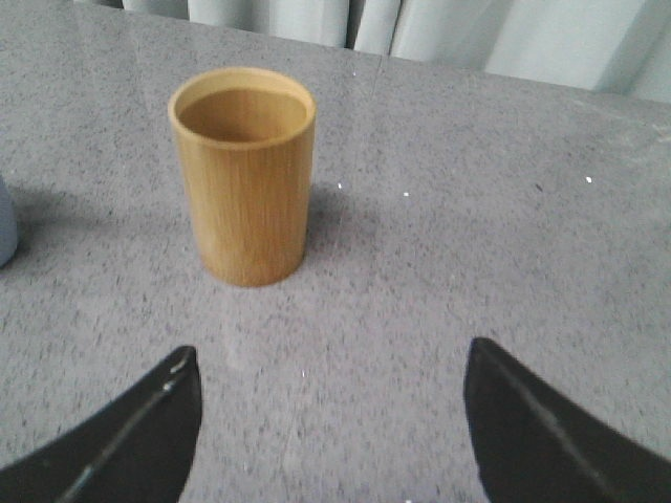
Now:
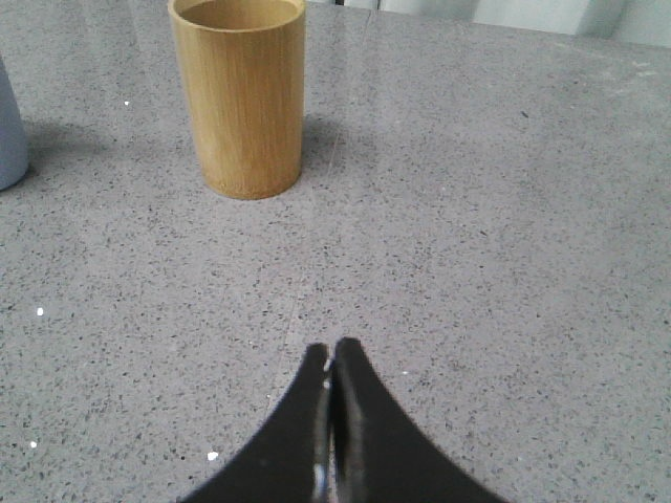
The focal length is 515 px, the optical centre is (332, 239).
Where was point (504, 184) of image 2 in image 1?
[517, 273]
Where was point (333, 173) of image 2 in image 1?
[338, 256]
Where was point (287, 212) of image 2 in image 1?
[289, 303]
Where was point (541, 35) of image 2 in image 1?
[557, 90]
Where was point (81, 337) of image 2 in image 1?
hidden
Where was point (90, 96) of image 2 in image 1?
[87, 158]
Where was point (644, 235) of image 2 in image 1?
[661, 338]
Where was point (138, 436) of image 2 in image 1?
out of view
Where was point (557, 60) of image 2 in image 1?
[573, 121]
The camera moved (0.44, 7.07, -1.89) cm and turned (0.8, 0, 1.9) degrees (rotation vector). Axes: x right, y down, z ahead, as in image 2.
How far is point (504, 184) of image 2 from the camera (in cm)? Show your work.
Same point in image 1: (517, 273)
Lens distortion: small
Corrected for the turn = (517, 273) rotated by (-0.8, 0, -1.9) degrees = (518, 274)
Parallax in y = 274 - 184 = 90 px
Pixels from centre = 274 - 239 = 35 px
Depth = (focal length × move down - pixels from centre × move ahead) / parallax = (515 × 7.07 - 35 × (-1.89)) / 90 = (3641.05 - (-66.15)) / 90 = 3707.2 / 90 = 41.2 cm
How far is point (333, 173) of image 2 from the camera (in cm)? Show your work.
Same point in image 1: (338, 256)
Lens distortion: small
Corrected for the turn = (338, 256) rotated by (-0.8, 0, -1.9) degrees = (339, 263)
Parallax in y = 263 - 173 = 90 px
Pixels from centre = 263 - 239 = 24 px
Depth = (focal length × move down - pixels from centre × move ahead) / parallax = (515 × 7.07 - 24 × (-1.89)) / 90 = (3641.05 - (-45.36)) / 90 = 3686.41 / 90 = 41.0 cm
